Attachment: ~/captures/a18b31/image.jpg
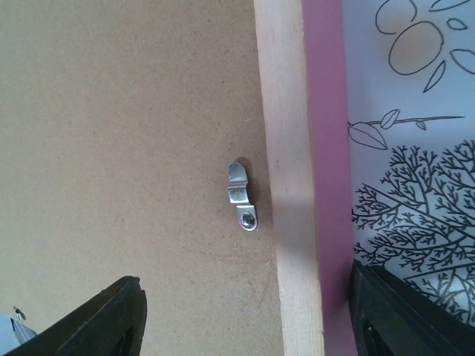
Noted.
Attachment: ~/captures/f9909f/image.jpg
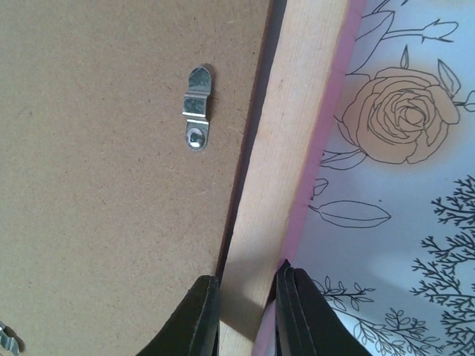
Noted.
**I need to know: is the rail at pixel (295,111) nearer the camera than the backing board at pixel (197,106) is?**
yes

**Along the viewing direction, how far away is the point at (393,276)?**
3.6 in

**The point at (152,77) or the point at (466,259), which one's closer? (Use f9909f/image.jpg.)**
the point at (466,259)

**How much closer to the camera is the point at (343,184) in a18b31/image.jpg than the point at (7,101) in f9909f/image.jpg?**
2.5 in

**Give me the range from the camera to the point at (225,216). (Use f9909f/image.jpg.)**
4.3 in

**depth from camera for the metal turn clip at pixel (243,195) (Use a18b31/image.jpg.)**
4.4 in

